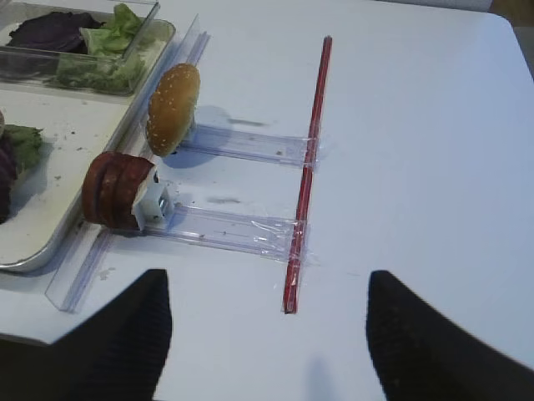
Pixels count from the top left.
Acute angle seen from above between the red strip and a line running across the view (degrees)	80
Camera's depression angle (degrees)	53
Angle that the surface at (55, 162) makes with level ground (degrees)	1
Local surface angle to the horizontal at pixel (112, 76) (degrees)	85
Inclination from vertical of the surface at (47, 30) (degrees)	85
